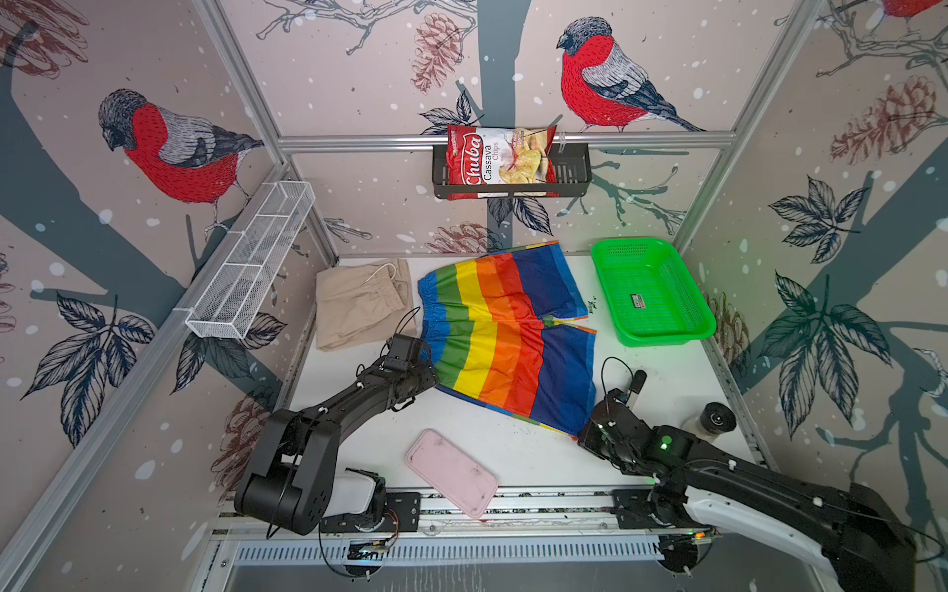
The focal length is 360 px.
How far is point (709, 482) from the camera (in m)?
0.543
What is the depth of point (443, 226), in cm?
121.7
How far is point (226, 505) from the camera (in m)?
0.763
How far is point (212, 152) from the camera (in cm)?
76.8
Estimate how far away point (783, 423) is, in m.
0.823
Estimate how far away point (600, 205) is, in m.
1.163
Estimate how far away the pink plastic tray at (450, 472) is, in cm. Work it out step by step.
Edge pixels: (411, 443), (490, 502)
Real size ≈ 21.1 cm
Size in the image = √((490 − 411)² + (502 − 443)²) = 99 px
Distance from the camera = focal length × real size / size in the image = 360 × 21.1 / 99 = 76.7 cm
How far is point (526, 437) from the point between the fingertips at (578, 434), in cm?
12.4
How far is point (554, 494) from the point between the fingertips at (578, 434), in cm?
14.0
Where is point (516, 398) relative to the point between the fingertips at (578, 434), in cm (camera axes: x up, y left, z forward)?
6.6, 14.2, 5.9
